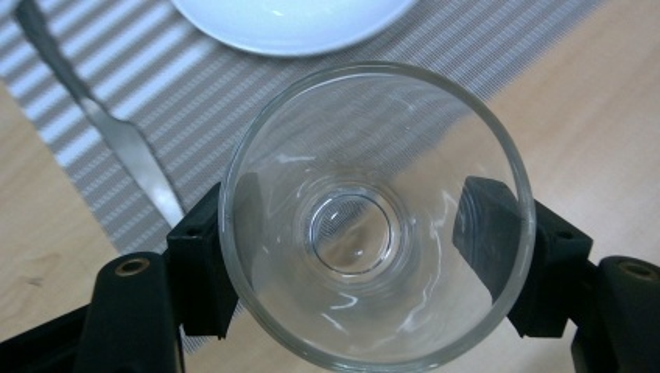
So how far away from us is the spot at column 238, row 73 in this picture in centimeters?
23.0cm

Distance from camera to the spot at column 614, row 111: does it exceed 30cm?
No

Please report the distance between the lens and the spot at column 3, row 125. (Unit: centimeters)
23.9cm

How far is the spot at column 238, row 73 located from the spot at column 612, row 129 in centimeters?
23.9cm

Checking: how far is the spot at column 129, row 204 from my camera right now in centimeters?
22.0cm

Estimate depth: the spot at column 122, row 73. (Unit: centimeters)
23.7cm

